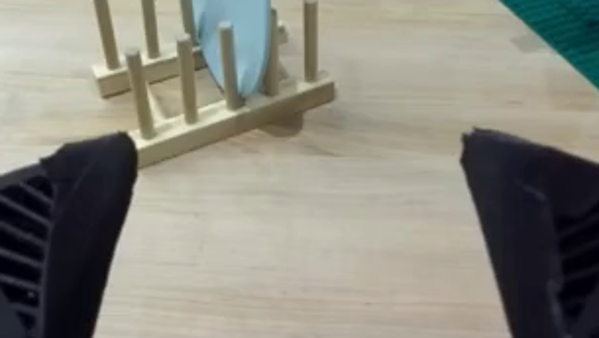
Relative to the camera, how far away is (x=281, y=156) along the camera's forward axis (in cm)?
40.3

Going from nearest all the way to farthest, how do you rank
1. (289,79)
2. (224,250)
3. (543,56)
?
1. (224,250)
2. (289,79)
3. (543,56)

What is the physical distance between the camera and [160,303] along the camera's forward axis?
0.338 meters

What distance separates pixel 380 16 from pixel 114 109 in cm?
19.4

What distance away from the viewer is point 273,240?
1.189ft

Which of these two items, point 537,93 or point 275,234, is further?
point 537,93

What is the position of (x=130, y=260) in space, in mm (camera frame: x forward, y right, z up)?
(354, -82, -44)

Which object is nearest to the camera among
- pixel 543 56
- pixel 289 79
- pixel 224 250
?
pixel 224 250

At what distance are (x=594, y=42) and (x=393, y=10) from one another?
0.135 metres

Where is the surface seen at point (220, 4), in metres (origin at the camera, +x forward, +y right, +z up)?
(0.411, -0.046, 0.096)

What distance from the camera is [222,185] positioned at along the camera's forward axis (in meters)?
0.388

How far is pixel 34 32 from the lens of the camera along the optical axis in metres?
0.486

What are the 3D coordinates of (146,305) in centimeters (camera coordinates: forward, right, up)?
(33.7, -7.0, -6.2)

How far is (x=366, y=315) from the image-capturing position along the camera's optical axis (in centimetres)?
33.3

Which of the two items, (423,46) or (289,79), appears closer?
(289,79)

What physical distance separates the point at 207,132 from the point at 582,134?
215 millimetres

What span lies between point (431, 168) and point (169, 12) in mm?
225

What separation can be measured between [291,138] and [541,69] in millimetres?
171

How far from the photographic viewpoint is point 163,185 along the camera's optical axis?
15.28 inches

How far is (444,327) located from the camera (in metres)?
0.329

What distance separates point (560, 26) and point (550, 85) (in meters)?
0.063

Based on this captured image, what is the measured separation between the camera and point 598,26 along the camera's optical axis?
482mm
